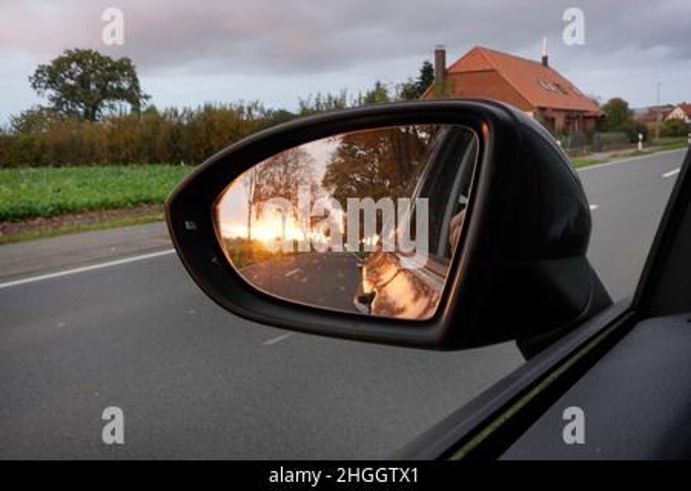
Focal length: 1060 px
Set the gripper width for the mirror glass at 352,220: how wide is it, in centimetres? 16.7
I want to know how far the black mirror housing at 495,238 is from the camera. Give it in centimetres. 54.3
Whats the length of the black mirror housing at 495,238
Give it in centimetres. 22.8
